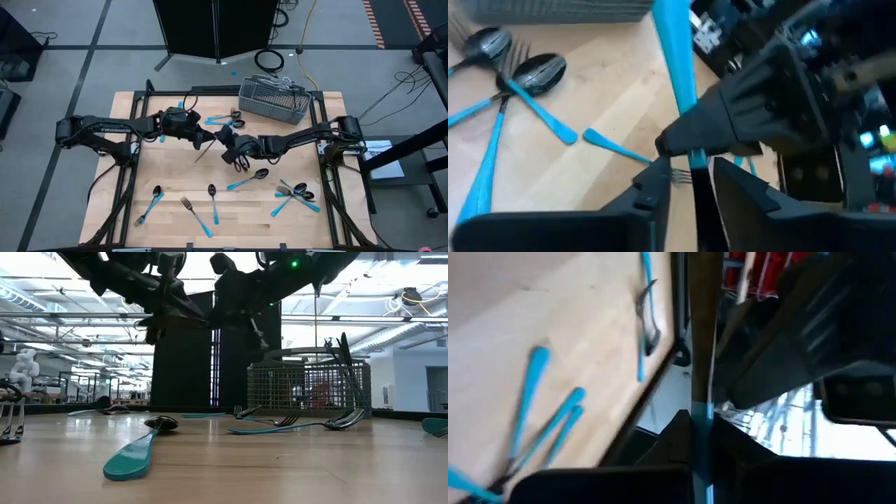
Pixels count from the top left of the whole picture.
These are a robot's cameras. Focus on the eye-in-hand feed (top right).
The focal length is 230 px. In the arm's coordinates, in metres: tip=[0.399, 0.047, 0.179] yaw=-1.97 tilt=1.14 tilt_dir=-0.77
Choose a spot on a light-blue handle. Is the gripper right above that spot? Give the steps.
Light-blue handle: pixel (673, 48)
Spot straight below the gripper: (572, 237)
Gap right in the image ~ -0.034 m (as if seen from straight overhead; perspective puts the point's pixel right of the landing spot)
Gap up in the image ~ 0.035 m
Image right, in the arm's axes = (cos(yaw), sin(yaw)) = (cos(-1.97), sin(-1.97)) = (-0.389, -0.921)
Image up, in the arm's axes = (-sin(yaw), cos(yaw)) = (0.921, -0.389)
Move = gap right * image right + gap up * image up = -0.034 * (-0.389, -0.921) + 0.035 * (0.921, -0.389) = (0.045, 0.018) m
Target = tip + move = (0.399, 0.047) + (0.045, 0.018) = (0.444, 0.065) m
Distance to move = sqrt(0.045**2 + 0.018**2) = 0.048 m
Lined up (within 0.02 m)? 0.048 >= 0.02, so no
